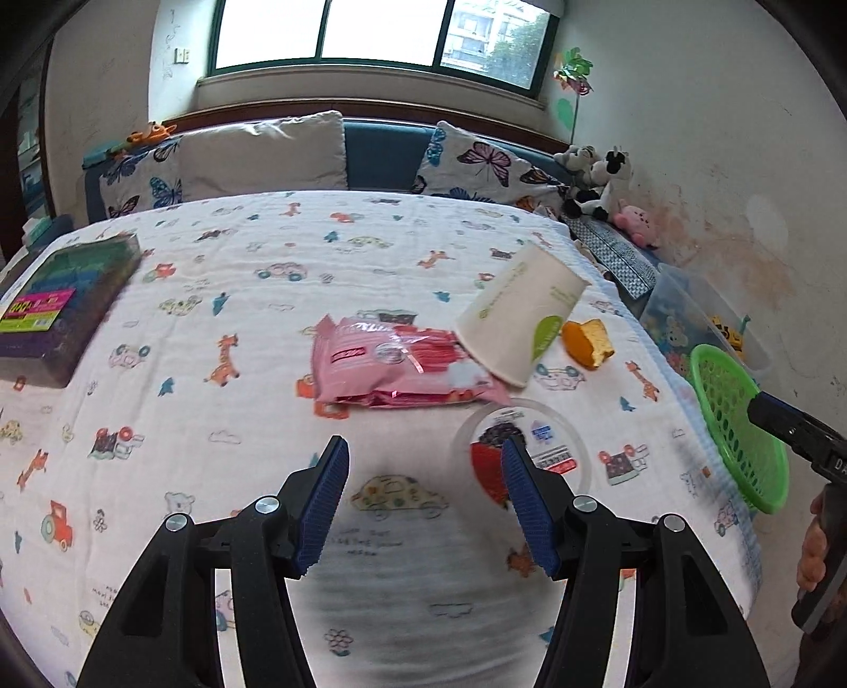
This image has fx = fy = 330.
- Suppose the white paper cup is to be moved into the pink packet @ [363, 361]'s column of the photo. Is the needed shift toward the left?
A) yes
B) no
- A
- A tray lid slides in from the camera's right side. Which is hidden first: the pink packet @ [363, 361] or the white paper cup?
A) the white paper cup
B) the pink packet
- A
